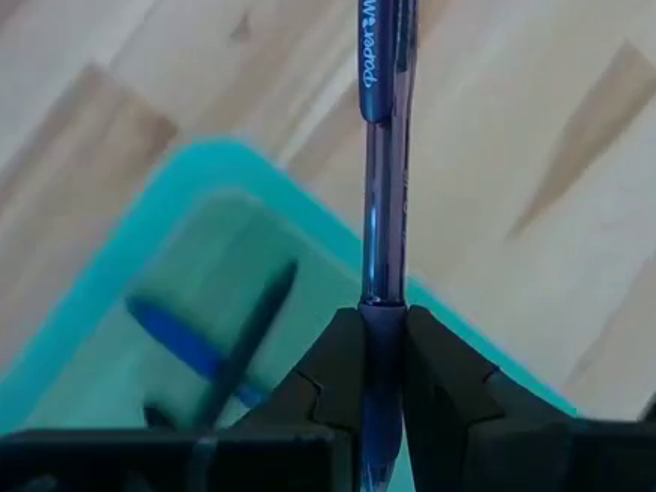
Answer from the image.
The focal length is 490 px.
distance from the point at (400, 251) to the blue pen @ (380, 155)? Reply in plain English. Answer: 2.0 cm or so.
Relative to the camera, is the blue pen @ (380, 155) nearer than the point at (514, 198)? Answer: Yes
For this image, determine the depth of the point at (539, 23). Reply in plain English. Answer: Looks like 23.1 cm.
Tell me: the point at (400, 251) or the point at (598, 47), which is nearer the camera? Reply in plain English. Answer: The point at (400, 251) is nearer the lens.
